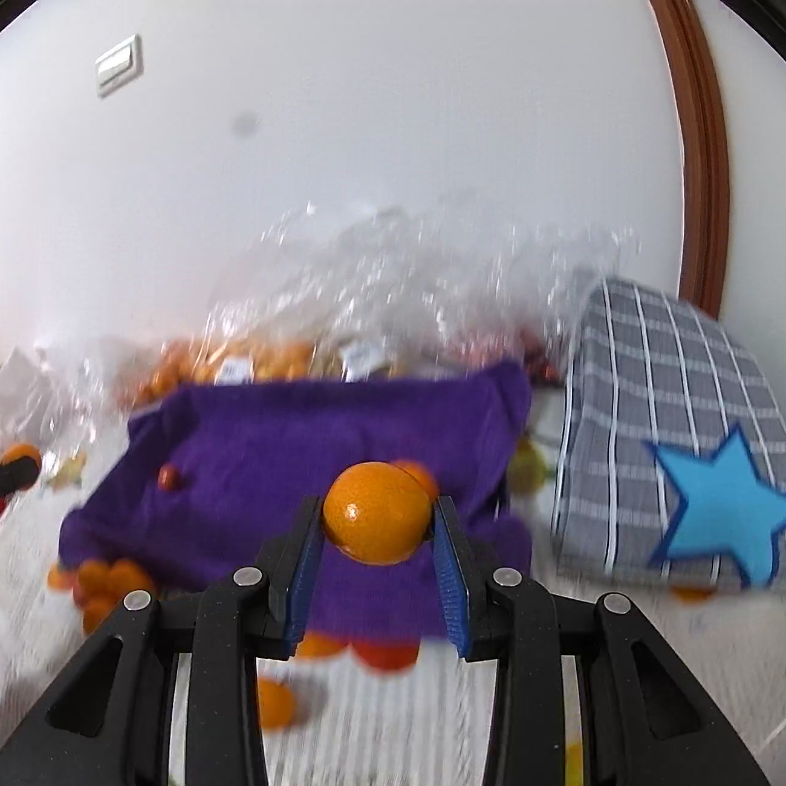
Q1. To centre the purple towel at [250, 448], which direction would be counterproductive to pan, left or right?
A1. right

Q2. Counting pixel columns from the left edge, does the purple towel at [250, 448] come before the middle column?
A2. yes

